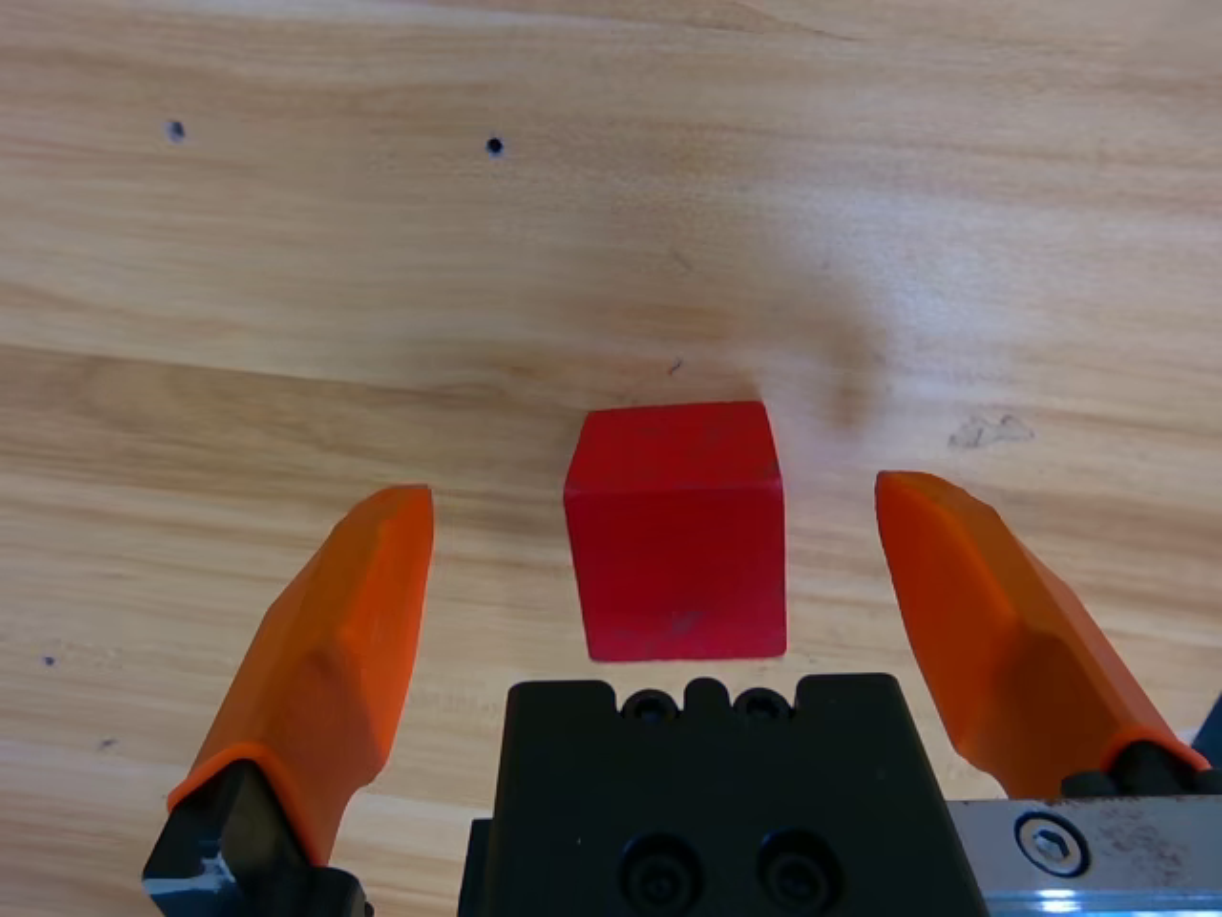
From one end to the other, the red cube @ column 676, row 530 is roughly 0.054 meters.
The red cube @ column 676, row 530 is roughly 0.038 meters across.
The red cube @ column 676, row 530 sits 0.133 meters from the camera.
